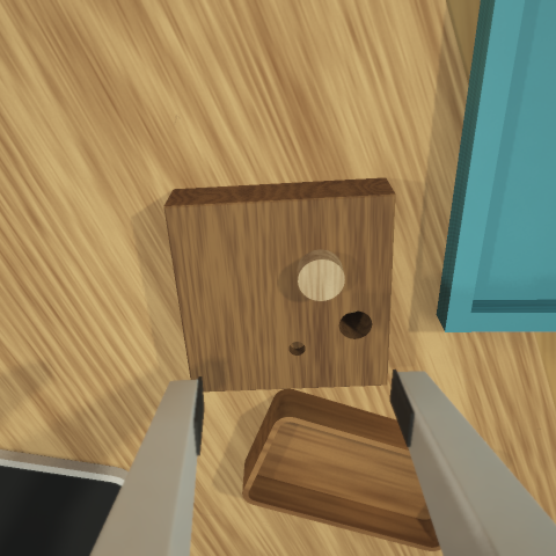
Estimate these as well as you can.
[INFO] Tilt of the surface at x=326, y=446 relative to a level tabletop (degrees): 0°
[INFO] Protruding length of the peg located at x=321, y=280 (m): 0.007 meters
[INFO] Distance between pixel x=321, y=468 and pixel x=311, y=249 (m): 0.110 meters
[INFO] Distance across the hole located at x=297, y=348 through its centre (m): 0.006 meters
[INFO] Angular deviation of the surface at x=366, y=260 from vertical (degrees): 90°
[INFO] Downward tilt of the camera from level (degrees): 63°
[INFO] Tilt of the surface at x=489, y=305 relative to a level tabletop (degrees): 88°
